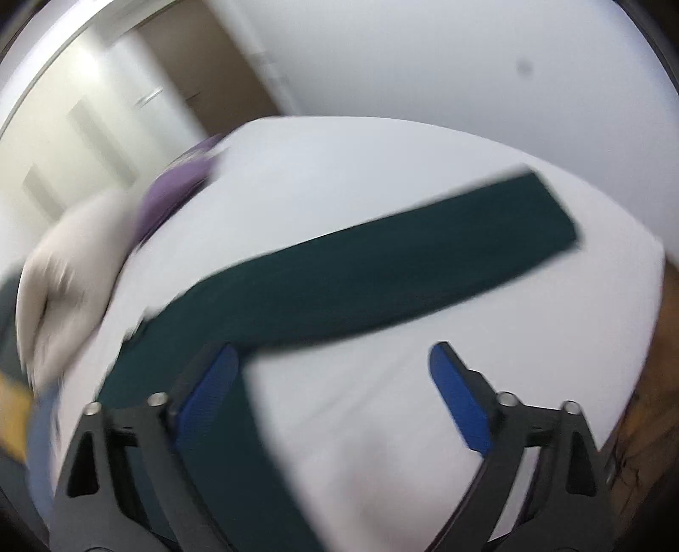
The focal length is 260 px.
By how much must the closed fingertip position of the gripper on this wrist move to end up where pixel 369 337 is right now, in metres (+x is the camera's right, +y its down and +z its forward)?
(0.035, 0.025, 0.127)

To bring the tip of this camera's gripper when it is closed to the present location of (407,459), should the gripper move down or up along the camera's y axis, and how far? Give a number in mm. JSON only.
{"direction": "down", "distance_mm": 113}

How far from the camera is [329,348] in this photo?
0.884 feet

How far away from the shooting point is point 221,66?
1.877m

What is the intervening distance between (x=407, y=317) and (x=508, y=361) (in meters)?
0.106

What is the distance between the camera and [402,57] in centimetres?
90.3

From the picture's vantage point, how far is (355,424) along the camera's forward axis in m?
0.209

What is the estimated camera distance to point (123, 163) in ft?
5.453

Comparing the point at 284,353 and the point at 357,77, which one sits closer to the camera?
the point at 284,353

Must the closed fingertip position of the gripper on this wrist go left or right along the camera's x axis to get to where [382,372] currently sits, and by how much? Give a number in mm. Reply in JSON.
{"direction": "right", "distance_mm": 44}

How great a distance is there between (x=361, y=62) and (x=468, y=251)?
4.825 ft

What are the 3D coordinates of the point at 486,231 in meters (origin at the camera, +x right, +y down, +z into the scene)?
(0.163, -0.048, 0.243)

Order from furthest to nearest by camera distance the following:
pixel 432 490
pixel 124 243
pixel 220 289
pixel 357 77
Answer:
pixel 357 77 → pixel 124 243 → pixel 220 289 → pixel 432 490

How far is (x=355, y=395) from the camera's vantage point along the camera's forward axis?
227mm

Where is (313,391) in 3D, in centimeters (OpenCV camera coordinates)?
(-2.0, 11.7, 24.8)

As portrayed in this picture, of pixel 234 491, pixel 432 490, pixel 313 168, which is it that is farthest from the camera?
pixel 313 168

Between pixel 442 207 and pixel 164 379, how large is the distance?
1.509ft

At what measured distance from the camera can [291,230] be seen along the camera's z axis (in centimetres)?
41.5

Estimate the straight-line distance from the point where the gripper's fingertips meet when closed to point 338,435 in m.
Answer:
0.135

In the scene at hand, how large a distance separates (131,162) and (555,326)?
279.7cm

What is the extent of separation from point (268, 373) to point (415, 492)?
0.201 meters

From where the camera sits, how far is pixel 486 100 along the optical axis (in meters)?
0.764

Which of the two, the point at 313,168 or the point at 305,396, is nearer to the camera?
the point at 305,396

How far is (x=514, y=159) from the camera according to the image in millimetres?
292

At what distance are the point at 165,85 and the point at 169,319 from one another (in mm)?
2750

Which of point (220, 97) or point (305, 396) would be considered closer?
point (305, 396)

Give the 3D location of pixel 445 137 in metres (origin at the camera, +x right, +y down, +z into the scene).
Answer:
(0.201, -0.248, 0.393)
